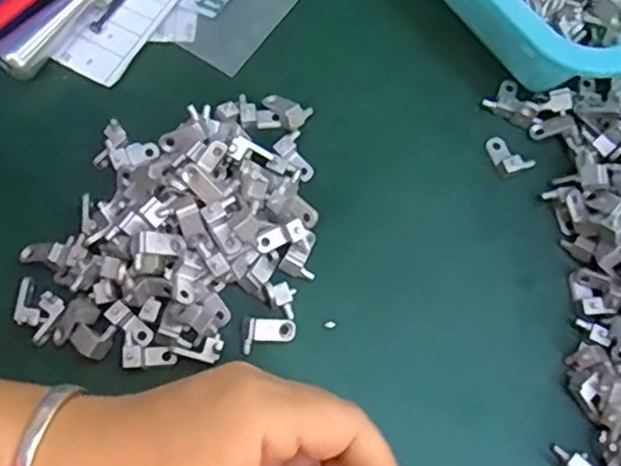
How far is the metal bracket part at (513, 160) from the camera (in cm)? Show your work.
Edges: (487, 140), (530, 168)
Physical span ≈ 2.7 cm
Span in the image = √((530 − 487)² + (168 − 140)²) = 51 px
Focal length ≈ 650 px
Depth = focal length × physical span ÷ span in the image = 650 × 2.7 ÷ 51 = 34.4 cm
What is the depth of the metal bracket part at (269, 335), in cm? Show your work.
Edges: (244, 336), (295, 335)
Physical span ≈ 2.4 cm
Span in the image = √((295 − 244)² + (336 − 335)²) = 51 px
Depth = focal length × physical span ÷ span in the image = 650 × 2.4 ÷ 51 = 30.6 cm
